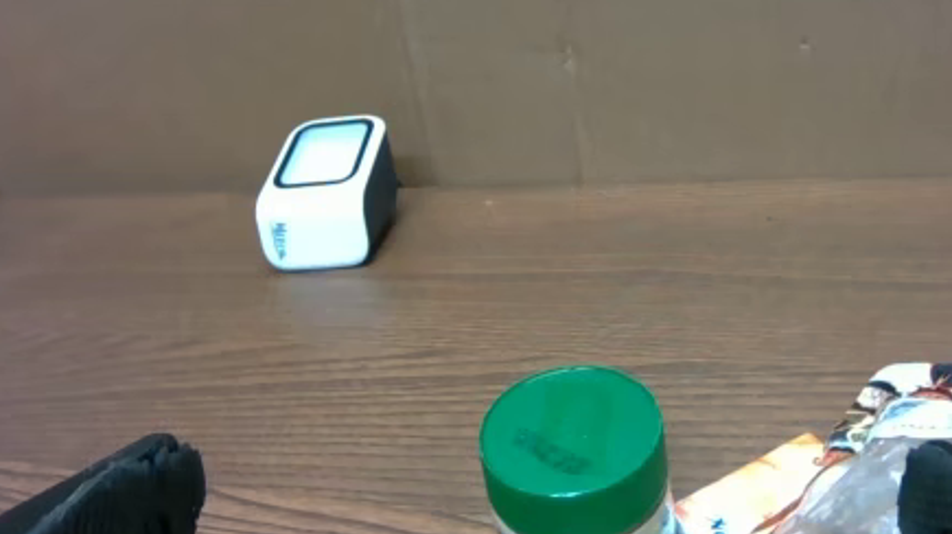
**Tell me the sideways offset of the green lid relative to the end effector. [millimeters] Format: JSON Positive means right.**
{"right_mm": 3}

**how far in front of the tool tip is the green lid, along the approach
[millimeters] Format: JSON**
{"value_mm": 113}

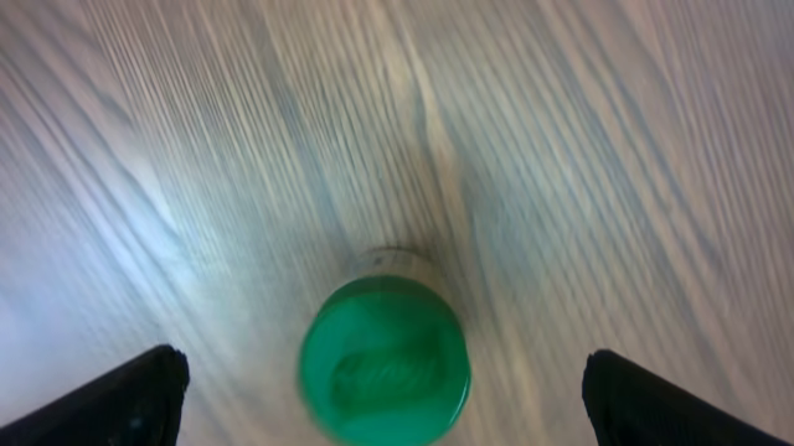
**Tell me the sideways offset of the green lid relative to the end effector. [millimeters] Format: JSON Use signs: + is right.**
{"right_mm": -3}

**how far in front of the tool tip is the green lid, along the approach
[millimeters] Format: JSON**
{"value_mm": 36}

